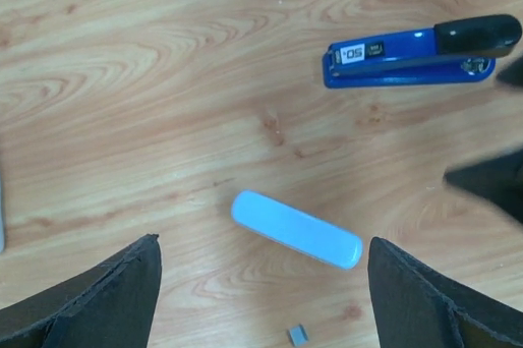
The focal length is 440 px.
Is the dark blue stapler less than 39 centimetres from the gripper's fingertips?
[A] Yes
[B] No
A
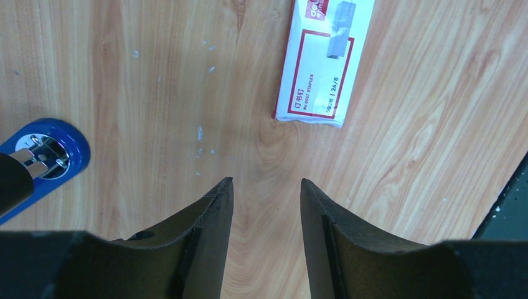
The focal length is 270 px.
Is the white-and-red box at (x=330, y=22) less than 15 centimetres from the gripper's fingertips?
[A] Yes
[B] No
A
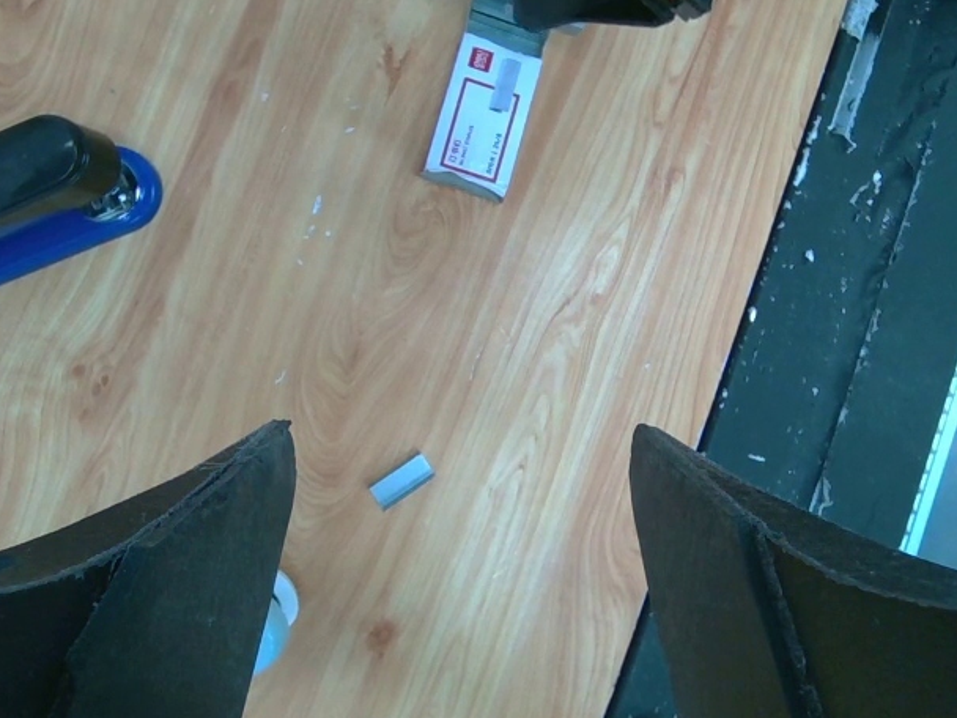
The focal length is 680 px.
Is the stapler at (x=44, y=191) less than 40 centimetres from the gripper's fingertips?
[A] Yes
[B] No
A
